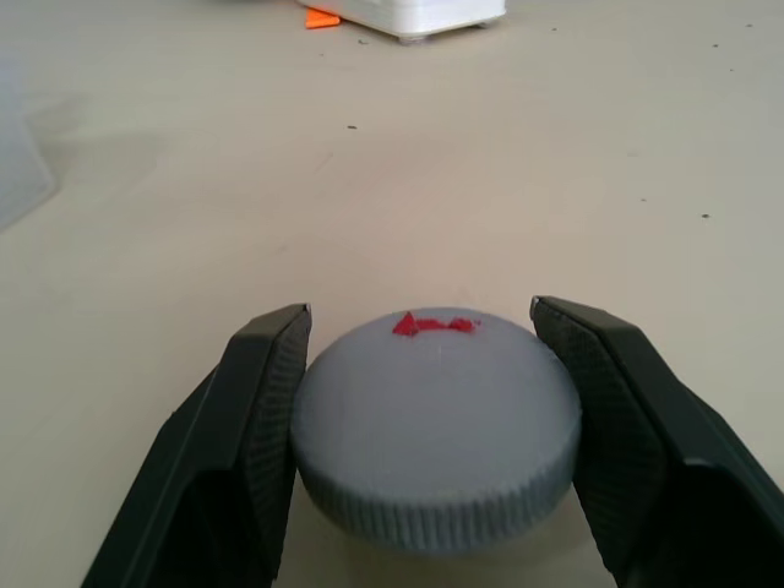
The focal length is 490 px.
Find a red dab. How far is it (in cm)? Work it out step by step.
Pixel: (409, 325)
Opposite edges: (398, 323), (474, 330)
Span in pixels = sqrt((474 - 398)^2 + (330 - 323)^2) = 76 px
Real span: about 1.4 cm
Depth = focal length * real span / span in pixels = 490 * 1.4 / 76 = 9.0 cm
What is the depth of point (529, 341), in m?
0.086
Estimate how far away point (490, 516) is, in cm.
6.2
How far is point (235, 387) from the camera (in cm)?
6.6
